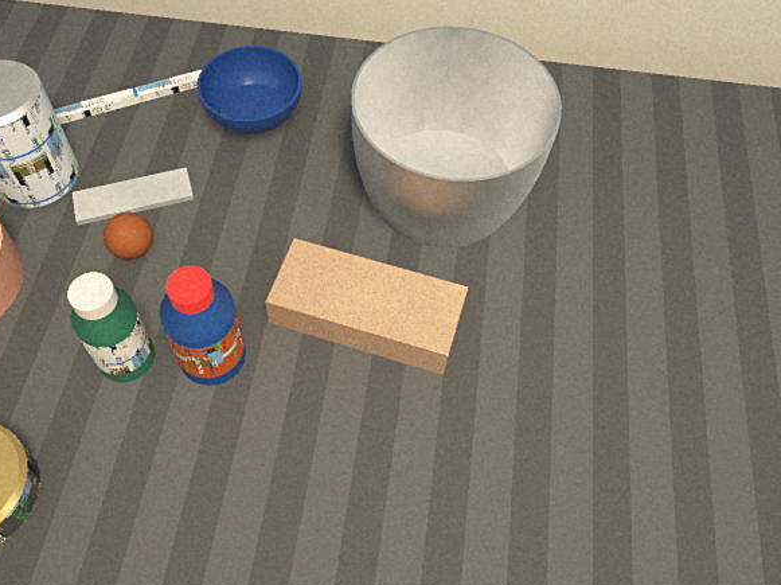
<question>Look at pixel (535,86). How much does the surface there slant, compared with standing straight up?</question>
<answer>around 2 deg</answer>
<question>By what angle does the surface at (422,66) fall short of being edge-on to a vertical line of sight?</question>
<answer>around 4 deg</answer>
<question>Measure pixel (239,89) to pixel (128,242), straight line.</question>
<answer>around 20.9 cm</answer>
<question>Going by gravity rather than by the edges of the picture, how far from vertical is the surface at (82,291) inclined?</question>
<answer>around 90 deg</answer>
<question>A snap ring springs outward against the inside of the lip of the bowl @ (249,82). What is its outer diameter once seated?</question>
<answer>around 9.0 cm</answer>
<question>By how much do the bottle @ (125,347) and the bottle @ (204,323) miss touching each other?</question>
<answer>around 1.9 cm</answer>
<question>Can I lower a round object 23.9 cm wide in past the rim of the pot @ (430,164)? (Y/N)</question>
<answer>N</answer>
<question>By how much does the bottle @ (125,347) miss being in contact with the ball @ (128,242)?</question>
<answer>around 5.9 cm</answer>
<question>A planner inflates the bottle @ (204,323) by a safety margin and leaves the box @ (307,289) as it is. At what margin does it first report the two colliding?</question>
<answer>around 2.5 cm</answer>
